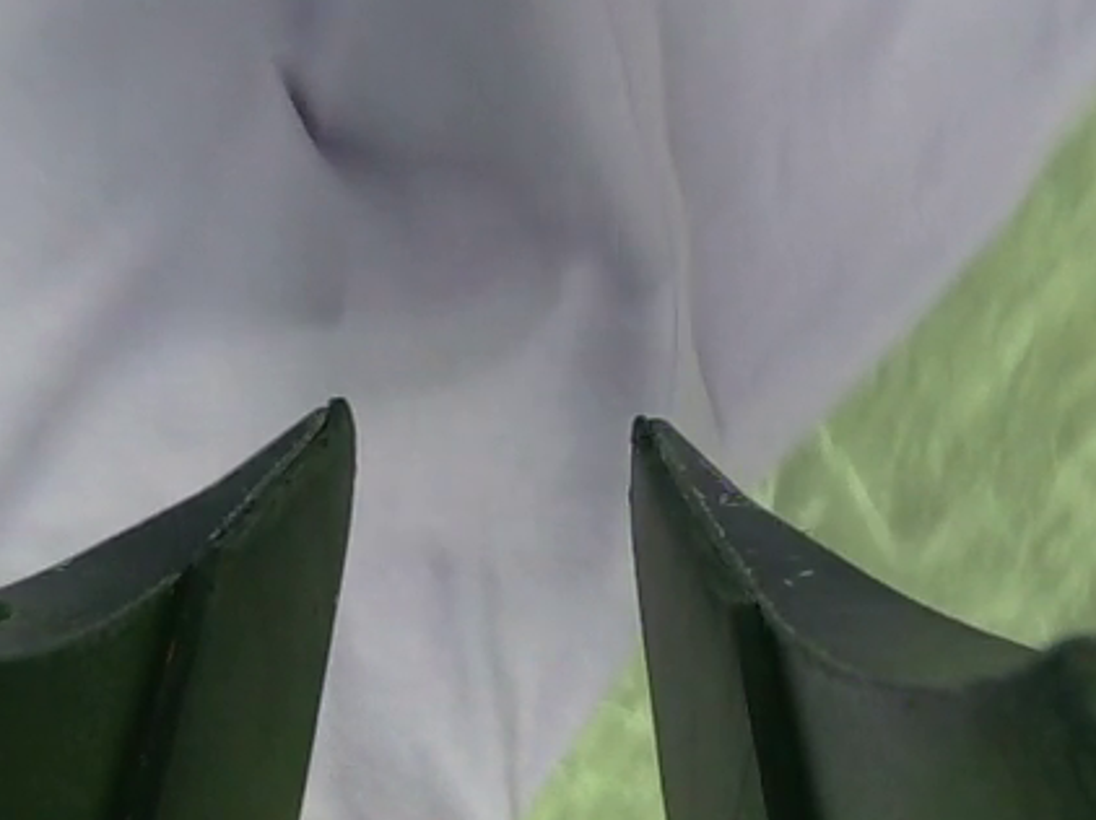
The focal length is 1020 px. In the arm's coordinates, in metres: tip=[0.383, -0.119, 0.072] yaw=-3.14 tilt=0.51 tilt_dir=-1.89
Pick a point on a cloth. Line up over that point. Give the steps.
Cloth: at (515, 68)
Where the gripper would land: (453, 291)
Offset right in the image: about 0.012 m
Offset up in the image: about 0.044 m
Image right, in the arm's axes = (cos(yaw), sin(yaw)) = (cos(-3.14), sin(-3.14)) = (-1.000, -0.002)
Image up, in the arm's axes = (-sin(yaw), cos(yaw)) = (0.002, -1.000)
Move = offset right * image right + offset up * image up = 0.012 * (-1.000, -0.002) + 0.044 * (0.002, -1.000) = (-0.012, -0.044) m
Goal = tip + move = (0.383, -0.119) + (-0.012, -0.044) = (0.371, -0.163) m
Distance to move = sqrt((-0.012)^2 + (-0.044)^2) = 0.046 m
Lined up to begin with (within 0.02 m)? 0.046 >= 0.02, so no
